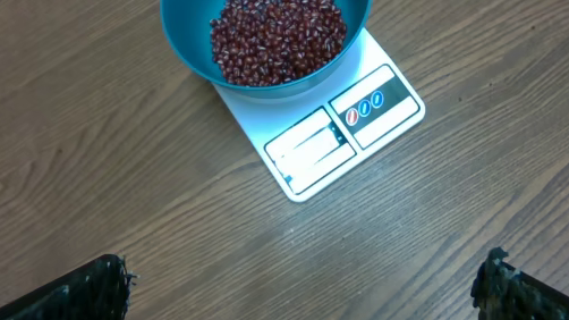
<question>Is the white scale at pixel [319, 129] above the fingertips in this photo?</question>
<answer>yes</answer>
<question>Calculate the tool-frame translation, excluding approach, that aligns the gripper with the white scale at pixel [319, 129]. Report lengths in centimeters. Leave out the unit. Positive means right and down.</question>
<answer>(1.2, 6.5)</answer>
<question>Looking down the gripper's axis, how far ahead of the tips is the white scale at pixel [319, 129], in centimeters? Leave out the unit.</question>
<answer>24.4</answer>
